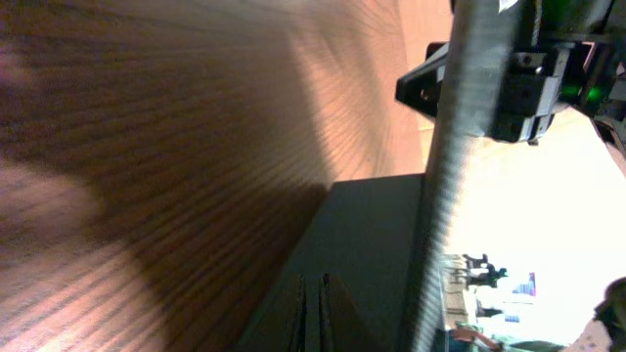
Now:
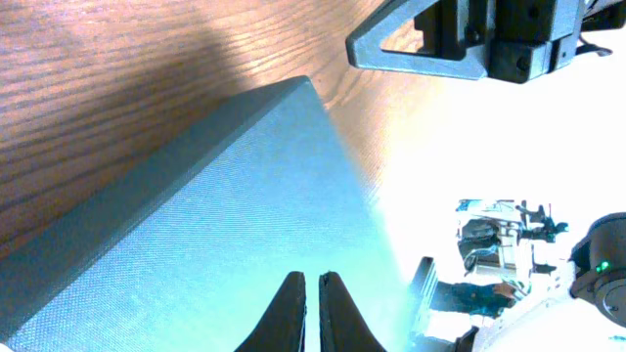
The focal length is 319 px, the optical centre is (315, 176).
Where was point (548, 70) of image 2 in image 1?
moved
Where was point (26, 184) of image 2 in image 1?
[218, 305]
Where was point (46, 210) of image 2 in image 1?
[228, 332]
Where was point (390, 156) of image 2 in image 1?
hidden
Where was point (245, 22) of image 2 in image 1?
[330, 113]
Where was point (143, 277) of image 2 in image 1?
out of view
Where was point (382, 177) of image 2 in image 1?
hidden
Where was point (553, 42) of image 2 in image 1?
moved
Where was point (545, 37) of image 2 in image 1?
moved
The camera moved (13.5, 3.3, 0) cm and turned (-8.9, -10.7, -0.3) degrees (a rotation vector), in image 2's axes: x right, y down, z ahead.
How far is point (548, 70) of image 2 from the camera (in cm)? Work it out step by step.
In image 1: it moved, so can't triangulate
Estimated depth ≈ 16.1 cm
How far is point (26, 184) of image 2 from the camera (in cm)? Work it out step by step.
In image 1: (218, 305)
Lens distortion: small
With the camera's turn undone = (218, 305) rotated by (8.9, 10.7, 0.3) degrees = (283, 246)
Shift in x = 283 - 26 = 257 px
Pixels from centre = 283 - 315 = -32 px
Depth = (focal length * move right - pixels from centre * move ahead) / shift = (319 * 13.5 - (-32) * 0) / 257 = (4306.5 - 0) / 257 = 4306.5 / 257 = 16.8 cm
